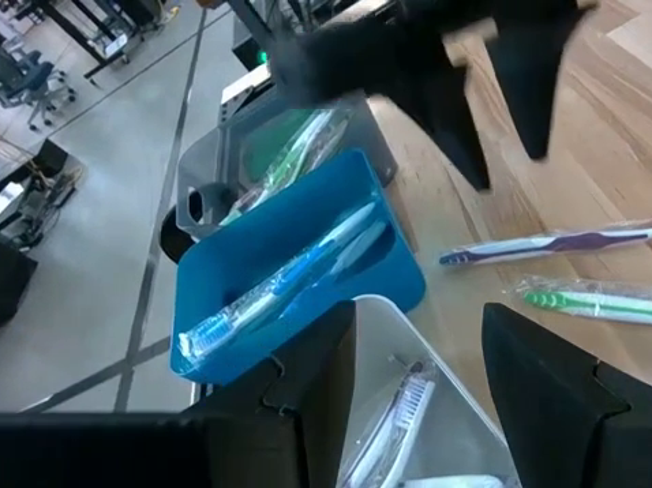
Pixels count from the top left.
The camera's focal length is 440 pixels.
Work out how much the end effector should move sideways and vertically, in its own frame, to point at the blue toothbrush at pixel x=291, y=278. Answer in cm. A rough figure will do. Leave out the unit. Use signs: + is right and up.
-8, -8
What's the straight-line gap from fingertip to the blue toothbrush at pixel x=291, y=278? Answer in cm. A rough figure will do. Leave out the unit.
24
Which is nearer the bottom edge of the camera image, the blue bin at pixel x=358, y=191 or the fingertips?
the fingertips
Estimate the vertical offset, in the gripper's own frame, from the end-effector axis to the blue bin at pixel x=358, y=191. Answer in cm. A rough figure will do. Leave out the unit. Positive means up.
-3
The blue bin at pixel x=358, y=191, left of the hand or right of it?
left
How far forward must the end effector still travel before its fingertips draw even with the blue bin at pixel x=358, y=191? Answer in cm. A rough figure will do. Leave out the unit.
27
